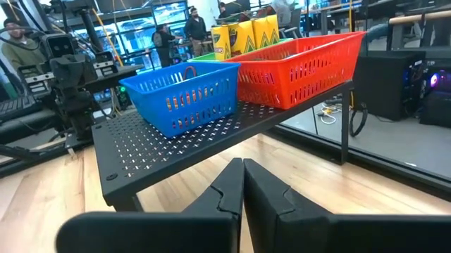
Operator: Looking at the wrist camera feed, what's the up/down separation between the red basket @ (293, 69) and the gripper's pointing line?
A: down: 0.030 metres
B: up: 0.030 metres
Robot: B
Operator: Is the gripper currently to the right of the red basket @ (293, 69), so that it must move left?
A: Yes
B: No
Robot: B
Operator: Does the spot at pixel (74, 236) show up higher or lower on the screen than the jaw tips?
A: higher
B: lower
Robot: B
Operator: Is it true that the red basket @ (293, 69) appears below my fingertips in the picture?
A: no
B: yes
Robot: A
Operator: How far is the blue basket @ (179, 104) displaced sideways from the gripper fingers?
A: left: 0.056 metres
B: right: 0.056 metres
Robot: A
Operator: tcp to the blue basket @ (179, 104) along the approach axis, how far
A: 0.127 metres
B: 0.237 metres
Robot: A
